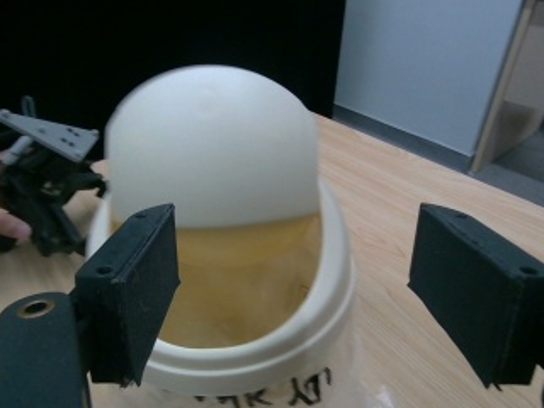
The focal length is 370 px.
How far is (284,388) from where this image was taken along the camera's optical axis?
0.16 meters

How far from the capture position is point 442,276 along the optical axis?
87 millimetres

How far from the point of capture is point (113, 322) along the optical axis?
66 mm

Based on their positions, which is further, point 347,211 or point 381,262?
point 347,211

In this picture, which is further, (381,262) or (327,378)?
(381,262)

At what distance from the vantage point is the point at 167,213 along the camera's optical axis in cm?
9.3

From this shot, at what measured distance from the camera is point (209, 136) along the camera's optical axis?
0.15 meters

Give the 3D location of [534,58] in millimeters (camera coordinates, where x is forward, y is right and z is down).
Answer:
(1242, 874, -484)

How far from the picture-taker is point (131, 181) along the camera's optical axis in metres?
0.15

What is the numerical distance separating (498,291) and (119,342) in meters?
0.07

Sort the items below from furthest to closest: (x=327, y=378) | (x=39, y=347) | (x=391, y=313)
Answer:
(x=391, y=313)
(x=327, y=378)
(x=39, y=347)

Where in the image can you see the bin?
(260,323)

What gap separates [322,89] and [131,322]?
5.536 ft

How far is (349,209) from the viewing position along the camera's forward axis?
0.44 metres

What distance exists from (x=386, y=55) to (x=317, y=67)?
319 millimetres

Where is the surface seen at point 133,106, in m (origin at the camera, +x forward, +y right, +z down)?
(0.152, -0.058, -0.041)

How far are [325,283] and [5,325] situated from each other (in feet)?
0.40

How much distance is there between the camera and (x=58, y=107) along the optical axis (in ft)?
3.16
